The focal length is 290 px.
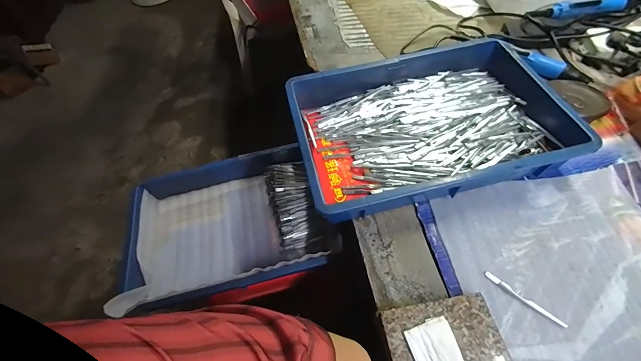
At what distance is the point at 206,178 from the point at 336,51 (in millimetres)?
442

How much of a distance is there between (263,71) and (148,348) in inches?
52.73

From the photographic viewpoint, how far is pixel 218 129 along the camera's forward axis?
1.529m

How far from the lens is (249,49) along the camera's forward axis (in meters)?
1.363

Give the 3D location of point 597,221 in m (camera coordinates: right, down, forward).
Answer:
(0.425, 0.063, 0.451)

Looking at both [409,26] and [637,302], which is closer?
[637,302]

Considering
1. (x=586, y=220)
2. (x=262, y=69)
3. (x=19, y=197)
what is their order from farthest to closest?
(x=19, y=197) > (x=262, y=69) > (x=586, y=220)

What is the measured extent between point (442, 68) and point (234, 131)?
3.634 ft

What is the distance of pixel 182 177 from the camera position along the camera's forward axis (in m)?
0.686

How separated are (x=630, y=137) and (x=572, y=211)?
0.214 metres

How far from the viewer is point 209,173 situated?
70.0 cm

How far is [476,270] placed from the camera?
41.7 cm

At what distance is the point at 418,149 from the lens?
507 mm

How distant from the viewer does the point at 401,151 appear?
0.516 meters

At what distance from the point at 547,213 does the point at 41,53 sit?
295.9cm

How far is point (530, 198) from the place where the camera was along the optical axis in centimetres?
47.5

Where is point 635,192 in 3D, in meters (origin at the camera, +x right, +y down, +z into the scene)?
(0.508, 0.019, 0.473)

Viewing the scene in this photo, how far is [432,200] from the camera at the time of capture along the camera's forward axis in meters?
0.478

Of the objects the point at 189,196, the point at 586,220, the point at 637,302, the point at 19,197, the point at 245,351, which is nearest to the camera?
the point at 245,351

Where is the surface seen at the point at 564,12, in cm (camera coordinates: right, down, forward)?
(54.6, -37.7, 65.7)

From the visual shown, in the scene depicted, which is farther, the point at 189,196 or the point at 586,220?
the point at 189,196

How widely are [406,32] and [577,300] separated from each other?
64.8cm

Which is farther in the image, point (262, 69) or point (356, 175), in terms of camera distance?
point (262, 69)
